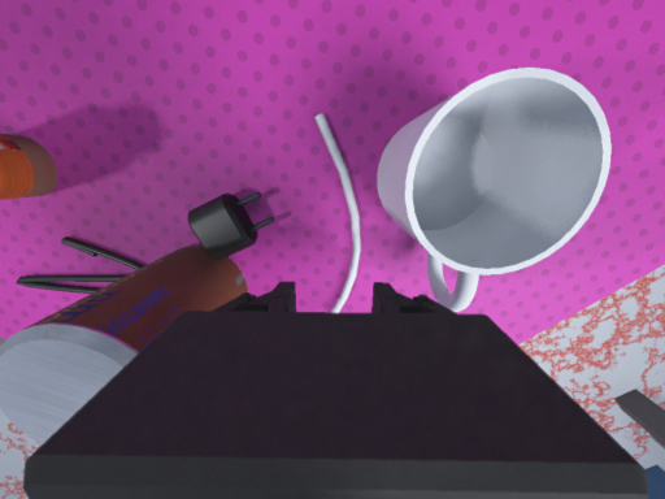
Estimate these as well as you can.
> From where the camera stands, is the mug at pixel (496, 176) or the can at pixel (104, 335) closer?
can
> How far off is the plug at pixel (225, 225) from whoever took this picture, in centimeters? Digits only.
16.6
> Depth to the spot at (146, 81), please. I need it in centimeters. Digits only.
16.3
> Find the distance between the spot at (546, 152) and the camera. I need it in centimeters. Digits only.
12.7
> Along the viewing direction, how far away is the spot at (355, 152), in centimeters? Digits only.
17.5
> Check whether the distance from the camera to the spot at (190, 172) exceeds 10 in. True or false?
false
